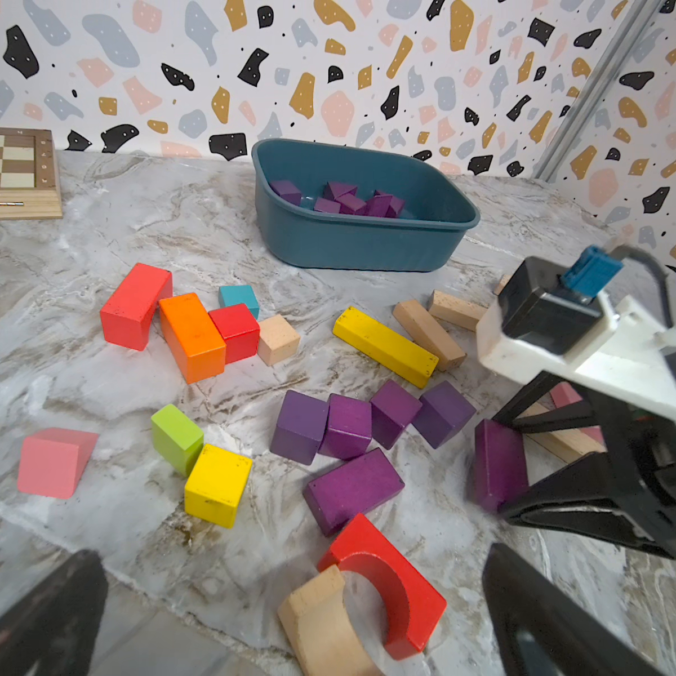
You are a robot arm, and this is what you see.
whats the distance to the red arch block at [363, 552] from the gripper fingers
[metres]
about 0.12 m

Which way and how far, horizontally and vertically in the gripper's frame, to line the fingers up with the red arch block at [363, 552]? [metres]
0.04 m to the right and 0.09 m down

